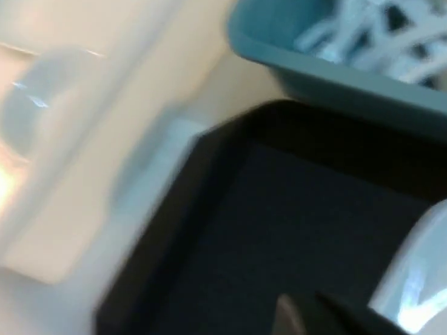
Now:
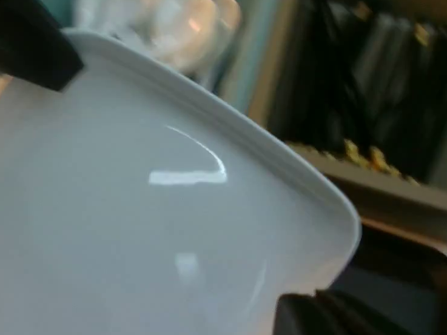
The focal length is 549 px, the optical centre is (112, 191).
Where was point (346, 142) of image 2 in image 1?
out of view
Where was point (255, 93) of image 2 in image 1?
out of view
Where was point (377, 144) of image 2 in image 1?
out of view
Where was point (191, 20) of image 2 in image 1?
out of view
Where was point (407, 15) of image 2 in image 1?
out of view
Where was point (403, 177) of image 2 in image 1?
out of view
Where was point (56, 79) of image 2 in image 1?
moved
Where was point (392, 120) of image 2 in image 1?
out of view
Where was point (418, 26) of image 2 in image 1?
out of view
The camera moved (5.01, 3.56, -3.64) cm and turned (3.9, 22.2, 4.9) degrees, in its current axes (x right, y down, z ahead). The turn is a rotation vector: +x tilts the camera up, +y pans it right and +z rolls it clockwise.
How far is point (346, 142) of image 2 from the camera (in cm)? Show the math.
Same point in image 1: out of view, so can't triangulate
Estimated depth ≈ 49.5 cm
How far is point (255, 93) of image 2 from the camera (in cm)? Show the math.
Same point in image 1: out of view, so can't triangulate
Estimated depth ≈ 42.7 cm
